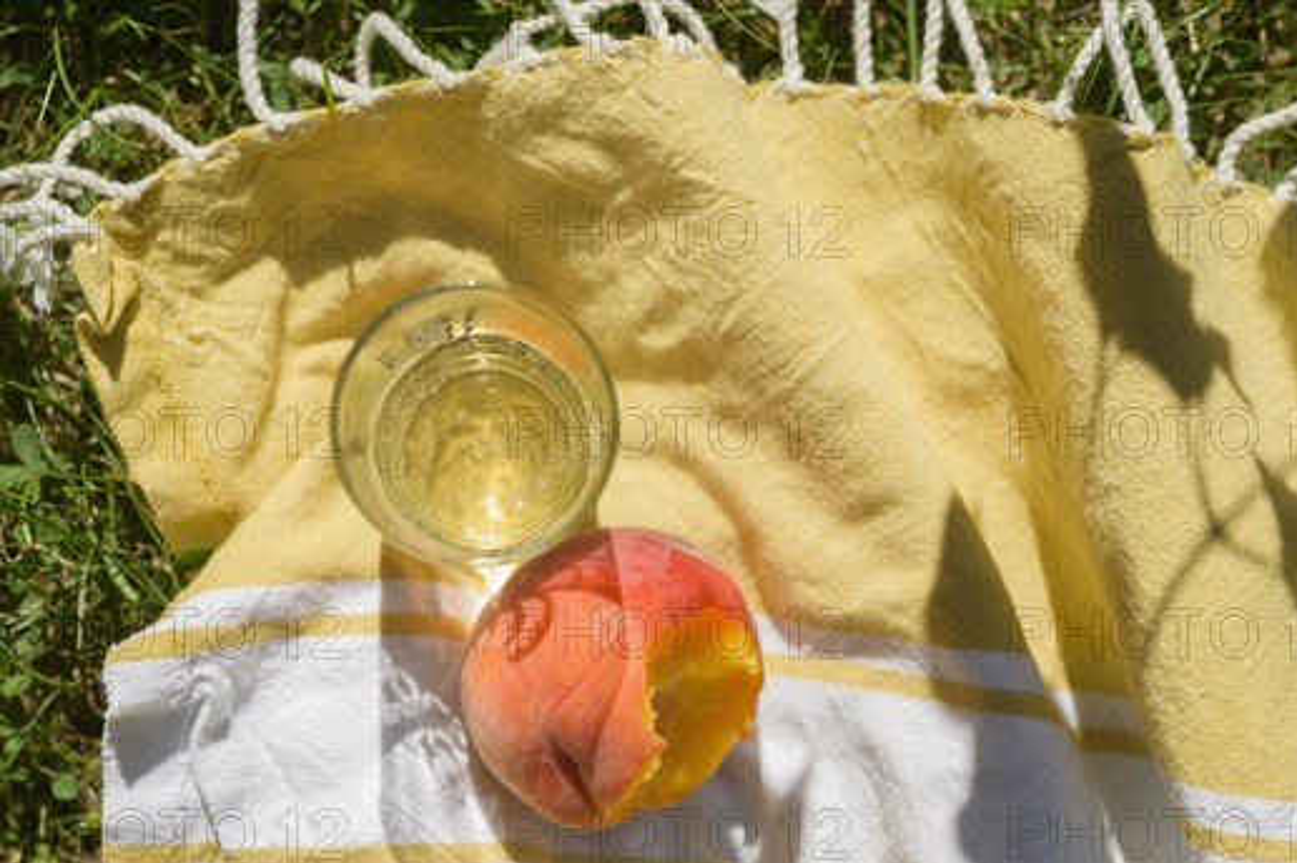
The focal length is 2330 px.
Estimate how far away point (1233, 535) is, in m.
0.581
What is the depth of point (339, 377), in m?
0.580
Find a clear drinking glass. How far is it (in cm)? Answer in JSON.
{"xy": [475, 425], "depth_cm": 60.3}
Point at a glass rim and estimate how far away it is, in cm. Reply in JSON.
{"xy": [440, 543], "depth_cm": 58.2}
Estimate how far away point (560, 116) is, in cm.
58.0
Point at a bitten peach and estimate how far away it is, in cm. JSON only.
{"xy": [610, 676], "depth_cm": 55.6}
